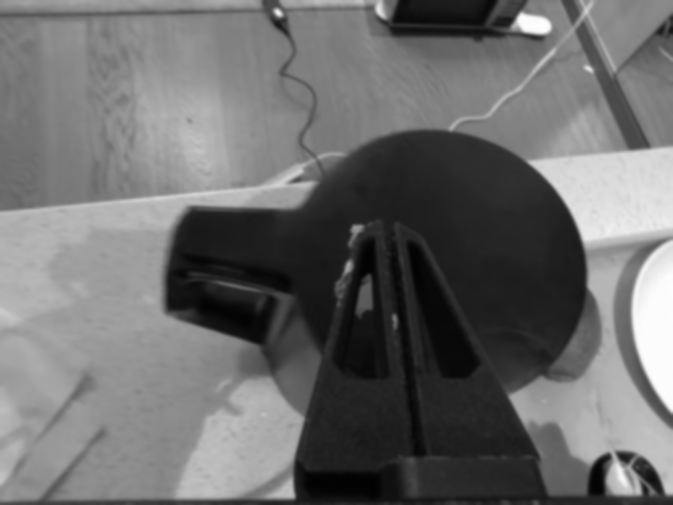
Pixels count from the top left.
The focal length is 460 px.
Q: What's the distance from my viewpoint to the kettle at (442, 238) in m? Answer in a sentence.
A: Along the camera's viewing axis, the kettle at (442, 238) is 0.186m out.
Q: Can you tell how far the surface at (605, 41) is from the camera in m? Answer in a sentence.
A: The estimated depth of the surface at (605, 41) from the camera is 1.631m.
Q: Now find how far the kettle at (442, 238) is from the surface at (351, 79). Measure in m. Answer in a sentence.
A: A string stretched from the surface at (351, 79) to the kettle at (442, 238) would measure 1.439m.
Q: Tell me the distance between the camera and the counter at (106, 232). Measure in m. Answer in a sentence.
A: The counter at (106, 232) appears at a camera distance of 0.365m.
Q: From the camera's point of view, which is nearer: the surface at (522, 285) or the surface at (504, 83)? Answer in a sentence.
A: The surface at (522, 285) and the surface at (504, 83) differ in depth, and the closer of them is the surface at (522, 285).
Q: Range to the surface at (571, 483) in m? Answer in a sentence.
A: Along the camera's viewing axis, the surface at (571, 483) is 0.342m out.
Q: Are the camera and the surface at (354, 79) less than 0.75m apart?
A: No.
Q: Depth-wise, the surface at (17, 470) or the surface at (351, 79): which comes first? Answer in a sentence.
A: Measured from the camera, the closer of the surface at (17, 470) and the surface at (351, 79) is the surface at (17, 470).
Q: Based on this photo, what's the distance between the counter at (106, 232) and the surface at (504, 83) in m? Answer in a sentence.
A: The distance separating the counter at (106, 232) and the surface at (504, 83) is roughly 1.572m.
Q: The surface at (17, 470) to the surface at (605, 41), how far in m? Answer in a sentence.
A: In the real scene, the surface at (17, 470) and the surface at (605, 41) are separated by 2.009m, point to point.
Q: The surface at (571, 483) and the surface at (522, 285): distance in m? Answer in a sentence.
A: The distance separating the surface at (571, 483) and the surface at (522, 285) is roughly 0.251m.
